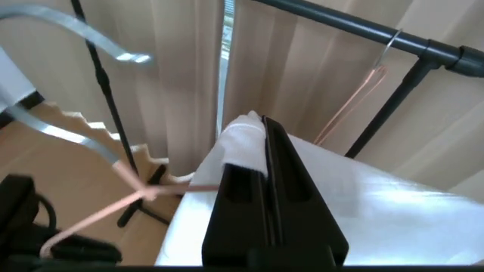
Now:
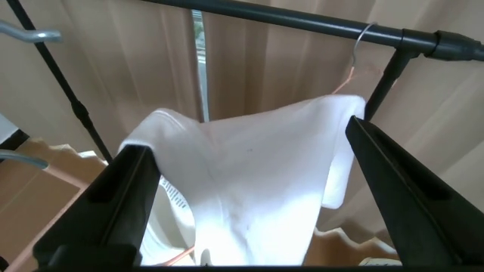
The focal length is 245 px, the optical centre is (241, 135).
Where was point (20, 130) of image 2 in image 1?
[37, 92]
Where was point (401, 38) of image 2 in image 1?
[426, 48]
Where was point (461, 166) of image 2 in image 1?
[462, 186]
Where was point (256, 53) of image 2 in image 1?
[281, 47]
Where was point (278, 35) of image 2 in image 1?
[305, 32]
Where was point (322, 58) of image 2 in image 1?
[344, 61]
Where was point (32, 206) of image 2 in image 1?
[39, 166]
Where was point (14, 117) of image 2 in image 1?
[34, 78]
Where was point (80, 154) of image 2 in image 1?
[90, 124]
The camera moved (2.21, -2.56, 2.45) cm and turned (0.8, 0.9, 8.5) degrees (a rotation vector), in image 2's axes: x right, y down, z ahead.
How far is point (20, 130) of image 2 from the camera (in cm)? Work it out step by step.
Match in image 1: (37, 92)
Lens distortion: small
With the camera's turn undone = (37, 92) rotated by (-0.8, -0.9, -8.5) degrees = (27, 126)
Parallax in x = 27 - 20 = 7 px, too small to triangulate
Depth by eye: about 136.2 cm
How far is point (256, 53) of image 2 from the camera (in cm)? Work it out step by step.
Match in image 1: (281, 47)
Lens distortion: small
With the camera's turn undone = (281, 47) rotated by (-0.8, -0.9, -8.5) degrees = (264, 46)
Parallax in x = 264 - 256 = 8 px, too small to triangulate
Depth by eye: about 64.3 cm
